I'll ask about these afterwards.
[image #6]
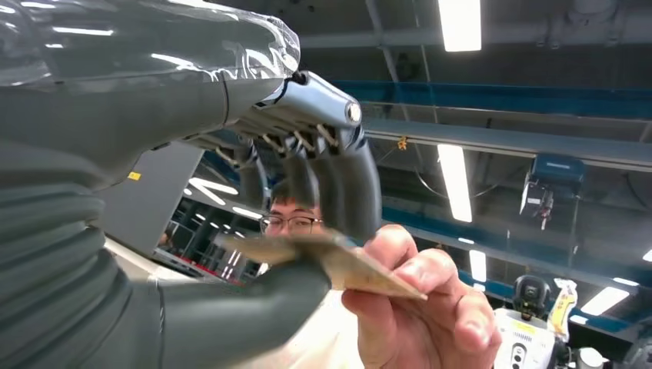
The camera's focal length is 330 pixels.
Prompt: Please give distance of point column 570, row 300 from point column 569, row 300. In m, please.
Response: Looks like 0.01 m.

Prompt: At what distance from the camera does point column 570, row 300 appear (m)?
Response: Somewhere near 1.77 m.

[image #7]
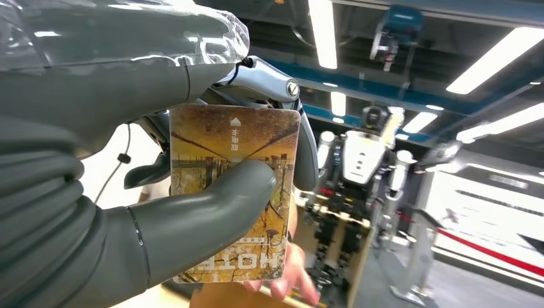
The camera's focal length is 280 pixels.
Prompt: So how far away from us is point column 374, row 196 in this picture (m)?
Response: Approximately 2.22 m.

